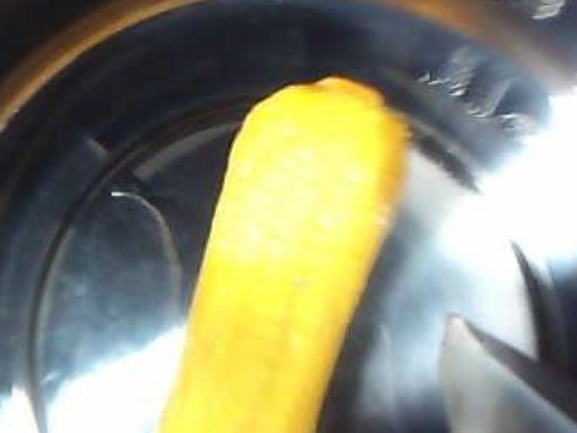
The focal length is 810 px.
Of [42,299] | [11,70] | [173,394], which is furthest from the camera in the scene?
[42,299]

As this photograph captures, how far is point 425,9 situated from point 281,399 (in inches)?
3.83

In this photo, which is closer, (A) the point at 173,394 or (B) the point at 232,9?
(A) the point at 173,394

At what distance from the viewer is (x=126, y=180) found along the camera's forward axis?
22.0 cm

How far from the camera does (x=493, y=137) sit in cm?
21.4

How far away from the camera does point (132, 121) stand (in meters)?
0.22

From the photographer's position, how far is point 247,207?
170 millimetres

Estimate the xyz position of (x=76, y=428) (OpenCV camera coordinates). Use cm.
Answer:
(-5.5, 5.5, 21.0)

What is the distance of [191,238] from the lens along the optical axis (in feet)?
0.71

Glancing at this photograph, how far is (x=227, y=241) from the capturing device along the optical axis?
170 millimetres

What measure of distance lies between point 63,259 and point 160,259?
2.7 centimetres

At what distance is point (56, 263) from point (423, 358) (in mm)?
100

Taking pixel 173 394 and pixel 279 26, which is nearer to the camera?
pixel 173 394

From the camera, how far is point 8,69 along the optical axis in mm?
195

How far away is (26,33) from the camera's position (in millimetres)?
191

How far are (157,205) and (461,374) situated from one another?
4.50 inches

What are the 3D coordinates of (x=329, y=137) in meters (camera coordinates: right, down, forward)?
(0.009, -0.017, 0.170)
